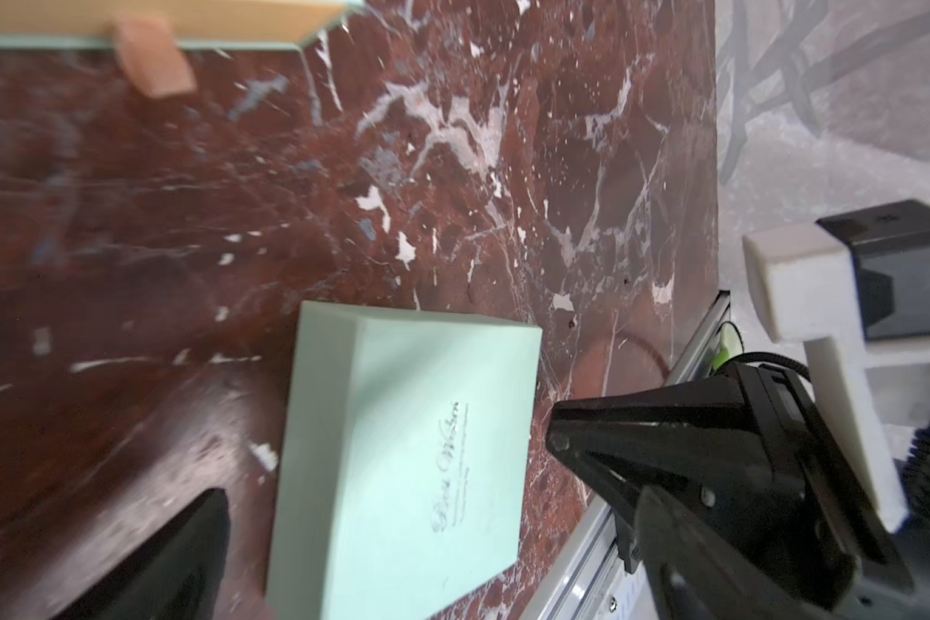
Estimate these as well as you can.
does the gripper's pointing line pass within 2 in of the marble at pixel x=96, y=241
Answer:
no
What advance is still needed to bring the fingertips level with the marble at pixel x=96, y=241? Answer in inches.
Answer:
~1.1 in
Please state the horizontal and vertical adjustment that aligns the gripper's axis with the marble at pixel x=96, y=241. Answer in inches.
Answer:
3.1 in left; 2.0 in up
